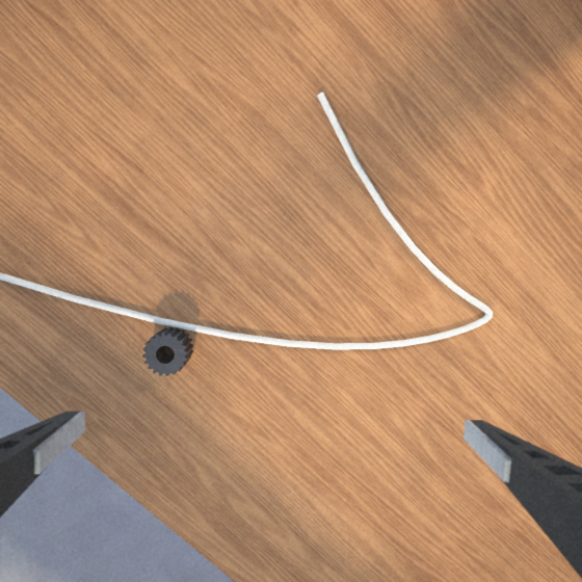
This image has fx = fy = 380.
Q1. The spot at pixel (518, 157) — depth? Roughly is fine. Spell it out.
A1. thirty centimetres

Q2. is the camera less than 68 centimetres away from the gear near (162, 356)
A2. yep

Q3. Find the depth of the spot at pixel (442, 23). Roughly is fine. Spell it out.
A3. twenty-eight centimetres

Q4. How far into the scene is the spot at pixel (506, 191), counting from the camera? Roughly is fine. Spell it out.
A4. thirty centimetres

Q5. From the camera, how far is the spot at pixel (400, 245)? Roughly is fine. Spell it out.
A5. thirty centimetres

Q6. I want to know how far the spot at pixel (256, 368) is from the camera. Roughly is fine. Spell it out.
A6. thirty centimetres

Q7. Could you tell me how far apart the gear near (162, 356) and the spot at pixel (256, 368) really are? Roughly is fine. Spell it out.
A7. seven centimetres

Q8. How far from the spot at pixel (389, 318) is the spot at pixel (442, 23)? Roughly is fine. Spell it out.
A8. twenty-two centimetres

